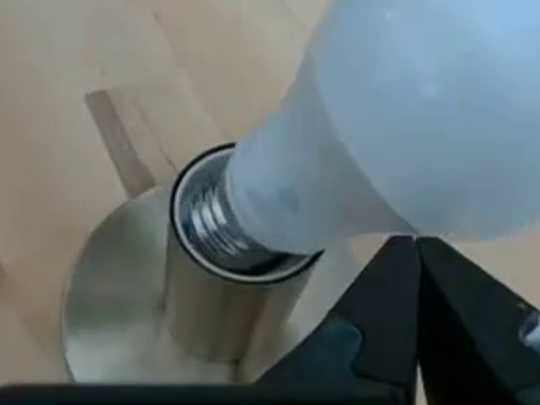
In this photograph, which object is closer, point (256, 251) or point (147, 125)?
point (256, 251)

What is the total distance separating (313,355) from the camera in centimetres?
6.6

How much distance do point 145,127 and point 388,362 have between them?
0.209 meters

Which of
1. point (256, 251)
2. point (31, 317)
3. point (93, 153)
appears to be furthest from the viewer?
point (93, 153)

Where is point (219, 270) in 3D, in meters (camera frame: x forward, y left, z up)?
(0.157, 0.012, -0.017)

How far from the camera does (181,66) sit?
0.277 m

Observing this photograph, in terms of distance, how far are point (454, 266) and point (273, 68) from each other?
21.1 centimetres

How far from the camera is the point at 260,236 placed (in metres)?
0.143

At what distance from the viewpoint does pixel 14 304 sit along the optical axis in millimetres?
215

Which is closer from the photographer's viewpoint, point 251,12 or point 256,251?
point 256,251

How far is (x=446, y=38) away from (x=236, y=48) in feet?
0.691

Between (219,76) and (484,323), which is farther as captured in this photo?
(219,76)

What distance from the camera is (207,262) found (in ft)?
0.510

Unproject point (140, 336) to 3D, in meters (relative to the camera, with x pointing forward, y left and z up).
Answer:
(0.209, 0.041, -0.042)

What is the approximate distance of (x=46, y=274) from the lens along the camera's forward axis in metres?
0.222

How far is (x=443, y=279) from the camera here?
3.32 inches

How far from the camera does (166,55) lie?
279mm

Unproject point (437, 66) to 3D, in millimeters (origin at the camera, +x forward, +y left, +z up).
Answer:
(88, -25, 20)

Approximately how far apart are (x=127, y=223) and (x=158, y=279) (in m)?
0.026

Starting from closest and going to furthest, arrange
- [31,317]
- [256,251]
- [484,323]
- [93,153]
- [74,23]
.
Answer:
[484,323] < [256,251] < [31,317] < [93,153] < [74,23]

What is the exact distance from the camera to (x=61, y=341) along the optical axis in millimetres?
210

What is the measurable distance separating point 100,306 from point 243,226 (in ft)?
0.293

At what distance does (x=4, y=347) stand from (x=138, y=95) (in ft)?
0.360
